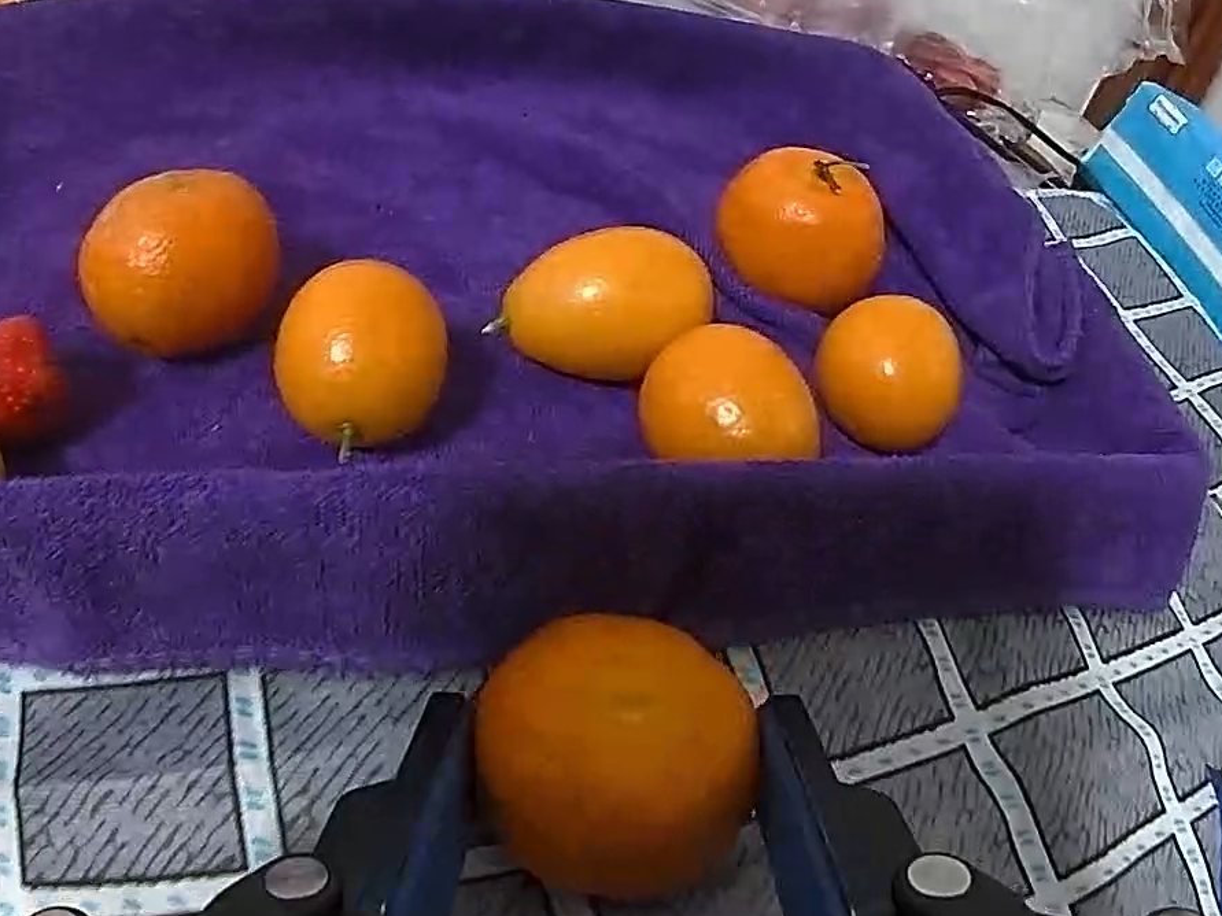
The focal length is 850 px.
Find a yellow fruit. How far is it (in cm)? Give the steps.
Location: (601, 302)
Edges: (535, 360), (682, 242)
Size in pixels = √((682 − 535)² + (360 − 242)²) = 189 px
Physical size ≈ 3.8 cm
Distance from the camera = focal length × physical size ÷ size in pixels = 850 × 3.8 ÷ 189 = 17.1 cm
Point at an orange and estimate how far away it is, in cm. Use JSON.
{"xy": [616, 741], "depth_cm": 10.2}
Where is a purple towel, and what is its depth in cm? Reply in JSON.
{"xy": [440, 129], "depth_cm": 22.6}
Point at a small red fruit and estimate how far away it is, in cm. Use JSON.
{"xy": [7, 376], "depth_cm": 11.8}
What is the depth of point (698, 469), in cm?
12.1
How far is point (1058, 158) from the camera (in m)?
0.339
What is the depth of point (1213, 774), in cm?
14.9
